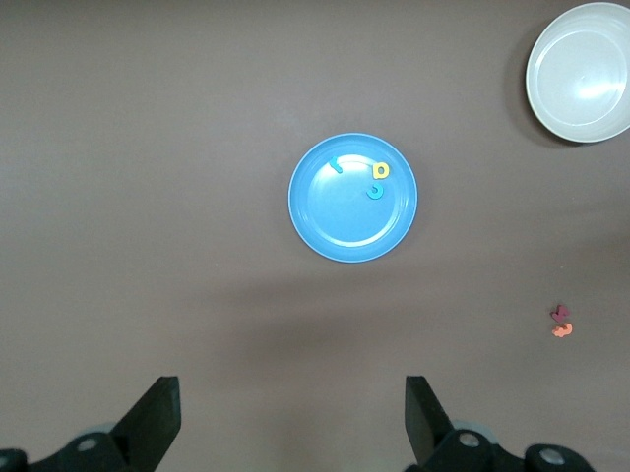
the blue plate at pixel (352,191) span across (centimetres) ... 19.7
